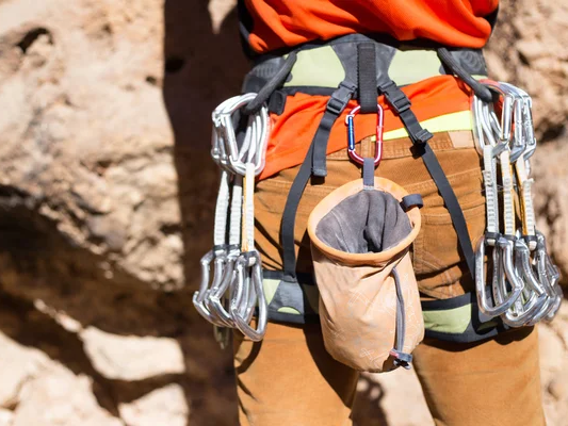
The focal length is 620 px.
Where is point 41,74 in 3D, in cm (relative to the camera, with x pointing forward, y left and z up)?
(149, 59, 34)

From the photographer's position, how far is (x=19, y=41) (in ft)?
4.84

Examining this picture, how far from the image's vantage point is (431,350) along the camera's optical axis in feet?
3.76

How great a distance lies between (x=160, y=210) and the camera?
5.19 feet

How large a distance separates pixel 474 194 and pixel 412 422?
1.02 m

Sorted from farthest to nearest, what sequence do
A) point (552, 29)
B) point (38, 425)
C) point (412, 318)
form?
point (38, 425) > point (552, 29) > point (412, 318)

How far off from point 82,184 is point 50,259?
382 millimetres

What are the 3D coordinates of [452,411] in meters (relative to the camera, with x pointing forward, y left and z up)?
(1.15, -0.31, -0.37)

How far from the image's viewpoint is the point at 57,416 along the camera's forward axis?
1.84 metres

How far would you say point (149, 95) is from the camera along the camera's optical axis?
1.50 m

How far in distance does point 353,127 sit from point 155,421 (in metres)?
1.27

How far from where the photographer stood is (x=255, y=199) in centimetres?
112

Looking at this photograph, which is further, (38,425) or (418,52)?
(38,425)

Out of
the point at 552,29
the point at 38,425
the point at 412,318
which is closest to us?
the point at 412,318

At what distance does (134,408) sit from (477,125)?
137cm

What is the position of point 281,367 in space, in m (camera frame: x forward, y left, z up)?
(1.12, 0.00, -0.28)

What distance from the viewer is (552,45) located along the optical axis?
4.89 feet

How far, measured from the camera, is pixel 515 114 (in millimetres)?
1071

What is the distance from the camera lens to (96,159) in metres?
1.47

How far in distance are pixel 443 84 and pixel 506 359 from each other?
0.51 metres

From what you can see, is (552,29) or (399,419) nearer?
(552,29)

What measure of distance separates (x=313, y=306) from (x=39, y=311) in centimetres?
112

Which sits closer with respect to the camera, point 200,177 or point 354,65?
point 354,65
